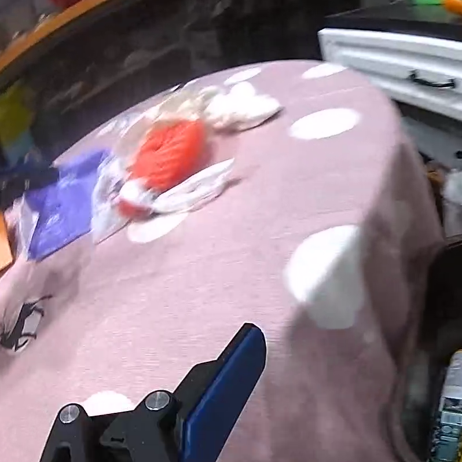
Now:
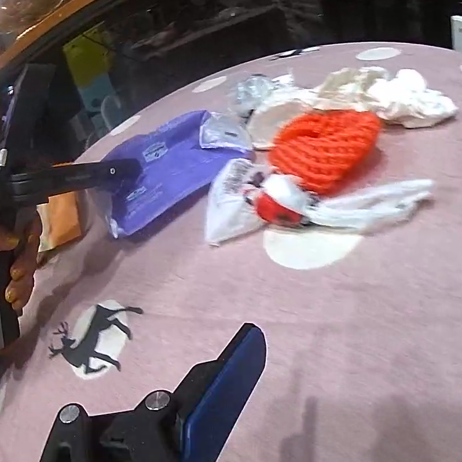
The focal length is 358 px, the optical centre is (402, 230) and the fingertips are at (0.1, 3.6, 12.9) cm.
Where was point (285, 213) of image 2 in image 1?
[138, 208]
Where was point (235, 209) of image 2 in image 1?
[108, 214]
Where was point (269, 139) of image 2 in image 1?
[132, 158]
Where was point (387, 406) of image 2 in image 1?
[181, 316]
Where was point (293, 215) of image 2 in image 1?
[143, 209]
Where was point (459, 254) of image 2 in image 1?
[248, 210]
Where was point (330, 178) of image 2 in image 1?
[167, 176]
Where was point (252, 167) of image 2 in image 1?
[114, 178]
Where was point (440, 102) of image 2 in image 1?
[266, 104]
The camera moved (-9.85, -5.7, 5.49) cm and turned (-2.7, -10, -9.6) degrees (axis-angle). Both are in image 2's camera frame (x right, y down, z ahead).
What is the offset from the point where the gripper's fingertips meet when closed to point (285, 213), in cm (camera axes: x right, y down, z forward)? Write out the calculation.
Match in image 1: (138, 208)
Lens distortion: too large to triangulate
Depth by eye: about 22.6 cm
Right of the camera: about -7.7 cm
Down from the camera: about -1.1 cm
From the fingertips = (right, down, depth) - fingertips = (-7.7, -1.1, 22.6) - (0.1, 3.6, 12.9) = (-7.8, -4.7, 9.7) cm
If I closed now, would that point be between the fingertips? no
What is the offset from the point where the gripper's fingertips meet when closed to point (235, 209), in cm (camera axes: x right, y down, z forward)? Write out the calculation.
Match in image 1: (108, 214)
Lens distortion: too large to triangulate
Depth by eye: about 22.9 cm
Right of the camera: about -11.6 cm
Down from the camera: about -1.5 cm
From the fingertips = (right, down, depth) - fingertips = (-11.6, -1.5, 22.9) - (0.1, 3.6, 12.9) = (-11.7, -5.1, 10.0) cm
If I closed now, would that point be between the fingertips? no
